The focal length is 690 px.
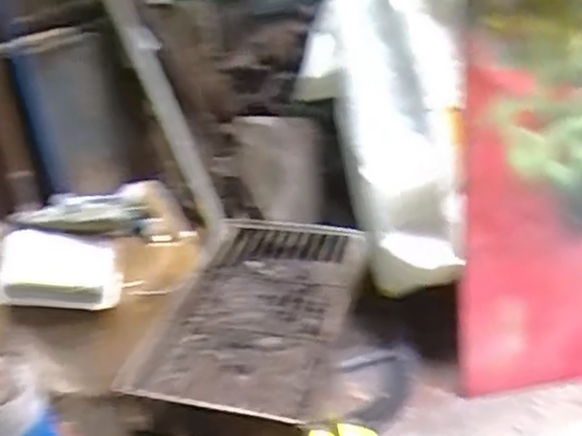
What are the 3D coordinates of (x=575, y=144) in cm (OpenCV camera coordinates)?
(72.1, -18.6, 180.4)

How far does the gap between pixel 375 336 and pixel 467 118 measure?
1.00 m

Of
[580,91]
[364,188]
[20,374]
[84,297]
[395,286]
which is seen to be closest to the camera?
[20,374]

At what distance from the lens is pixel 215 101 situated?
2.07 metres

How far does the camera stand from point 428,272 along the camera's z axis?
6.817ft

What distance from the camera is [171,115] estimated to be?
1.82 metres

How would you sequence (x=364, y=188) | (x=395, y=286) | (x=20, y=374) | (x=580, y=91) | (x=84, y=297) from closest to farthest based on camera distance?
(x=20, y=374) → (x=84, y=297) → (x=580, y=91) → (x=364, y=188) → (x=395, y=286)

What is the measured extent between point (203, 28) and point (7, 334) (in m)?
0.97

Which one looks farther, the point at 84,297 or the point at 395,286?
the point at 395,286

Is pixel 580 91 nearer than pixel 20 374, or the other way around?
pixel 20 374

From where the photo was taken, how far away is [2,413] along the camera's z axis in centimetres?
129.0

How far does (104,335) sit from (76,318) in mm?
76

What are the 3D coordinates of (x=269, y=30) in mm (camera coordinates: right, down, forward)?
(-63, -538, 1976)

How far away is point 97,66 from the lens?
5.555 ft

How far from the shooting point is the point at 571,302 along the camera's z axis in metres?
1.98

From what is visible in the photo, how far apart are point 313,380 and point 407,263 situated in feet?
2.90

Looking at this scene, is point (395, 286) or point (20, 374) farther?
point (395, 286)

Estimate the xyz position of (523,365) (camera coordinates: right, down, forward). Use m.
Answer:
(0.667, 0.423, 2.044)

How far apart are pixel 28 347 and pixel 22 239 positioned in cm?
24.6

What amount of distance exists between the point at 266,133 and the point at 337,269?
83.8cm

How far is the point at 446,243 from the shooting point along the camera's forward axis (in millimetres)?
1998

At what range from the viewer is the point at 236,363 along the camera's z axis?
127.6 centimetres

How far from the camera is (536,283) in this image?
6.456 feet
